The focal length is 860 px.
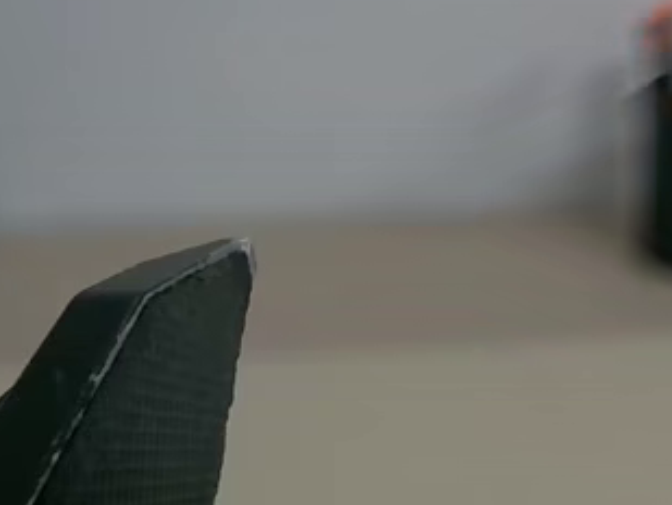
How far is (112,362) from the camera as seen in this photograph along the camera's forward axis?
72 mm

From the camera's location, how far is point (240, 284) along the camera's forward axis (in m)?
0.10

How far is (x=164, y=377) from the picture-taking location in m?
0.08

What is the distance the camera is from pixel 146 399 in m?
0.08

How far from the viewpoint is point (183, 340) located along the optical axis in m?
0.09
